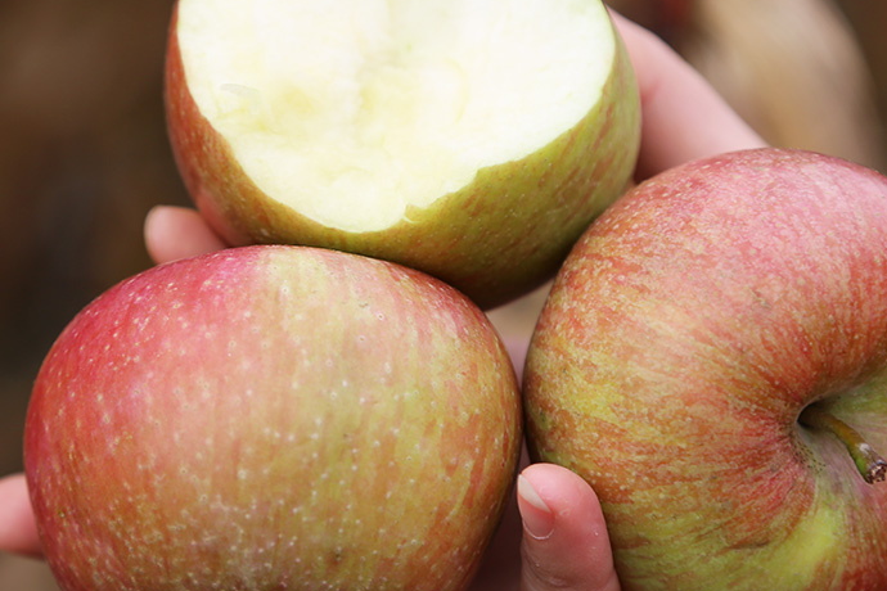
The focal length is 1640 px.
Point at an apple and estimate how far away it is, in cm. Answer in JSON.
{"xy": [271, 458], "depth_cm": 24.6}
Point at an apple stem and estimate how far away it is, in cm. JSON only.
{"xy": [849, 440], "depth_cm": 26.2}
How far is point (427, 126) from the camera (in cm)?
28.3
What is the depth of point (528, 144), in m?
0.28
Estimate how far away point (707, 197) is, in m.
0.27
